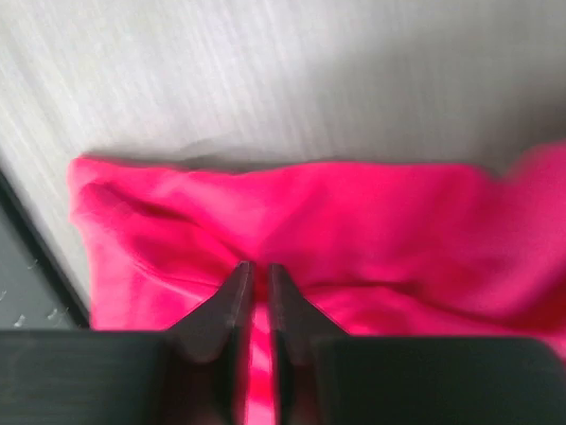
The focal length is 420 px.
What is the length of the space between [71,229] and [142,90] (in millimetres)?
82

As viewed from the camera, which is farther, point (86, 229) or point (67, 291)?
point (67, 291)

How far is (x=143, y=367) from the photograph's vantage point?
0.036 meters

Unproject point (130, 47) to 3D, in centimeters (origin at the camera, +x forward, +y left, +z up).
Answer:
(14.5, 5.4, 5.8)

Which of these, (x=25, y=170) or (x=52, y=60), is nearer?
(x=52, y=60)

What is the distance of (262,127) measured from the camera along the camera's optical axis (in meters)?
0.149

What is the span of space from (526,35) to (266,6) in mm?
76

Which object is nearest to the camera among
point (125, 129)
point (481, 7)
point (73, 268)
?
point (481, 7)

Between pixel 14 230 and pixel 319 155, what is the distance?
0.158 m

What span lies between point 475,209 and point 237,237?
8.3 centimetres

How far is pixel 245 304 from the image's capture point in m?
0.117

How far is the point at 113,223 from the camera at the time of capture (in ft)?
0.487

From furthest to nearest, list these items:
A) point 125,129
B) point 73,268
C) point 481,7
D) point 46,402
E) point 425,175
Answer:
1. point 73,268
2. point 125,129
3. point 425,175
4. point 481,7
5. point 46,402

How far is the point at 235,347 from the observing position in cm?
9.0

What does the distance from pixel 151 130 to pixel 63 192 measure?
58 mm

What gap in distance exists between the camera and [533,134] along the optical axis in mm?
132

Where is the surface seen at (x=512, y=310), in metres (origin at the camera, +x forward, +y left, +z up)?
(0.133, -0.073, -0.031)

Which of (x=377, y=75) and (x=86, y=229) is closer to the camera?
(x=377, y=75)

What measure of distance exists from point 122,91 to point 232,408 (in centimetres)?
12.0

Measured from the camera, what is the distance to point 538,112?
0.129 meters

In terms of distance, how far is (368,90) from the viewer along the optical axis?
0.136 metres

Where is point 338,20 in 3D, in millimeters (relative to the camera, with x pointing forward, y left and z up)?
(128, -17, 58)

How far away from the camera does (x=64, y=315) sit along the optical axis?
22.4 cm
